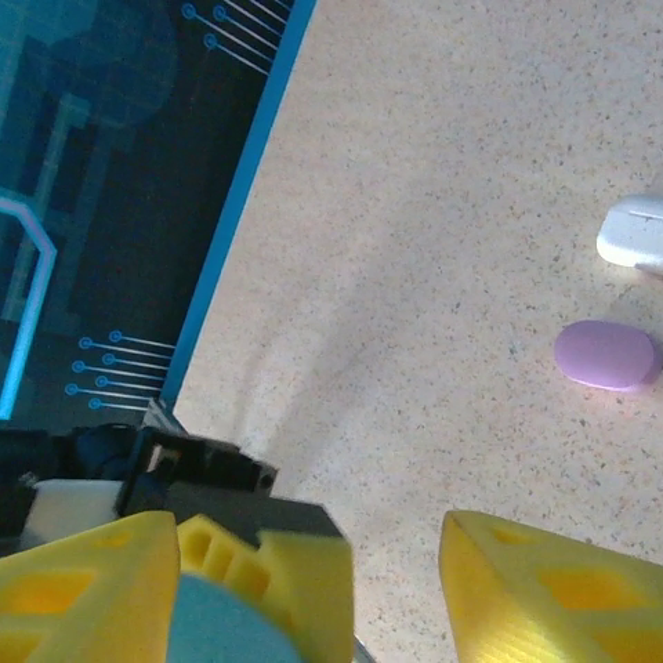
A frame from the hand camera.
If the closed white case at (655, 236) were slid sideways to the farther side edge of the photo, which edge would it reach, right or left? left
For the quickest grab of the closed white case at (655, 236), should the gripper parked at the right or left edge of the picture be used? right
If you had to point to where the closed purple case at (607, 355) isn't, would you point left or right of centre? left
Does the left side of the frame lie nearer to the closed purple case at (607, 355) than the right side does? no
